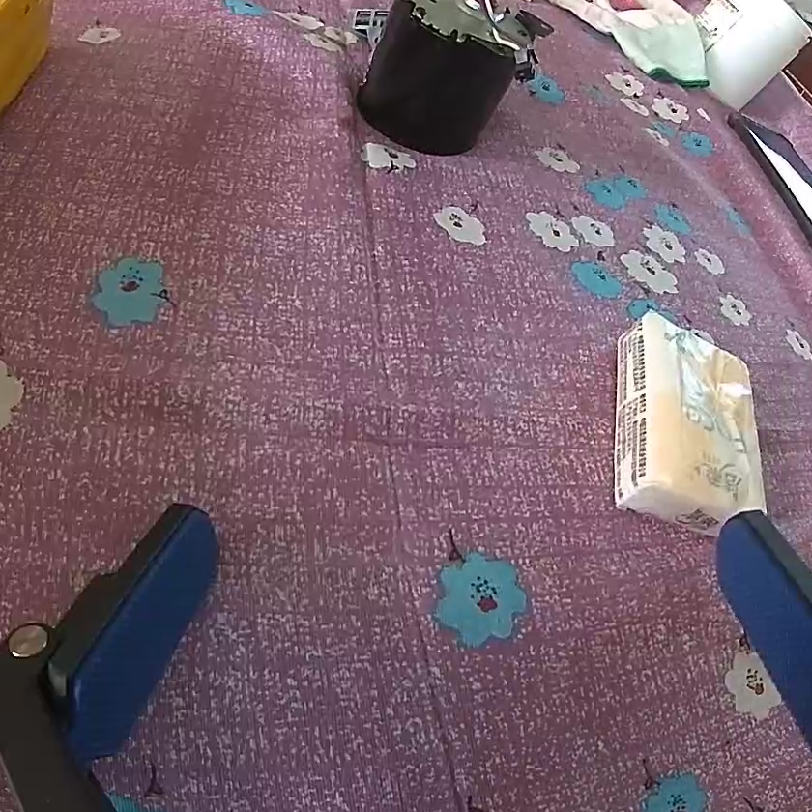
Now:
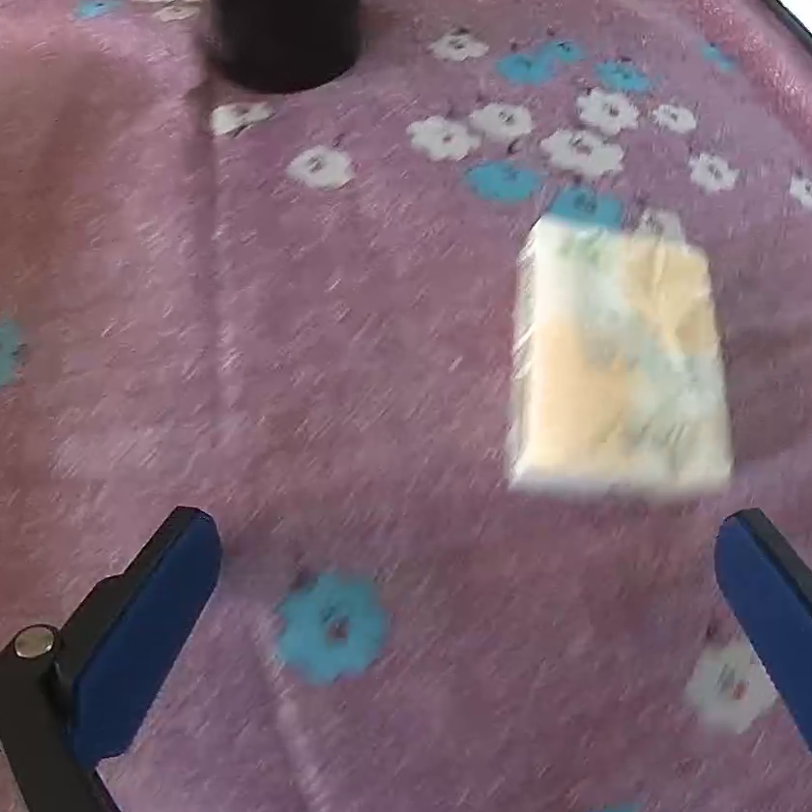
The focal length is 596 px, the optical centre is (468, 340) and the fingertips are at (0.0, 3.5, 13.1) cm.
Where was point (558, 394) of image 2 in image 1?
[667, 437]
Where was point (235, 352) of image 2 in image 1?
[399, 356]
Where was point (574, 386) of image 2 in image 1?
[677, 433]
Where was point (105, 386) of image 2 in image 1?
[268, 353]
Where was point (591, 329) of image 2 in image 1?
[686, 397]
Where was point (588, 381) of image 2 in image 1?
[684, 432]
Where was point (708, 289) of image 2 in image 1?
[749, 390]
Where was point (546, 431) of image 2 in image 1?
[659, 462]
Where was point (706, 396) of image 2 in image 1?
[752, 461]
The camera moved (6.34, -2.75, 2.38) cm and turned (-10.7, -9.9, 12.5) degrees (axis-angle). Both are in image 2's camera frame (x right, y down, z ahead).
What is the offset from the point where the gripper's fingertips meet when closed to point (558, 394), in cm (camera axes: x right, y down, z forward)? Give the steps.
In image 1: (667, 437)
Lens distortion: small
With the camera's turn undone = (667, 437) rotated by (10.7, 9.9, -12.5) degrees = (793, 268)
Parallax in x = 793 - 558 = 235 px
Pixels from centre = 793 - 468 = 325 px
Depth = (focal length · move right - pixels from centre · move ahead) / parallax = (596 · 6.34 - 325 · 2.38) / 235 = (3778.64 - 773.5) / 235 = 3005.14 / 235 = 12.8 cm
Right of the camera = (x - centre x) · depth / focal length = (558 - 468) · 12.8 / 596 = 1.9 cm
Down from the camera = (y - centre y) · depth / focal length = (394 - 340) · 12.8 / 596 = 1.2 cm
Offset = (right, down, depth) - fingertips = (1.9, 1.2, 12.8) - (0.0, 3.5, 13.1) = (1.9, -2.3, -0.3) cm
Would closing now pinch that exact spot? no
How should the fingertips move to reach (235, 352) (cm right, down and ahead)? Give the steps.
In image 1: (399, 356)
Lens distortion: small
With the camera's turn undone = (399, 356) rotated by (10.7, 9.9, -12.5) degrees = (495, 248)
Parallax in x = 495 - 235 = 260 px
Pixels from centre = 495 - 468 = 27 px
Depth = (focal length · move right - pixels from centre · move ahead) / parallax = (596 · 6.34 - 27 · 2.38) / 260 = (3778.64 - 64.26) / 260 = 3714.38 / 260 = 14.3 cm
Right of the camera ≈ -5.9 cm
Down from the camera ≈ 0.3 cm
Offset = (right, down, depth) - fingertips = (-5.9, 0.3, 14.3) - (0.0, 3.5, 13.1) = (-5.9, -3.2, 1.2) cm
Would closing now pinch that exact spot? no
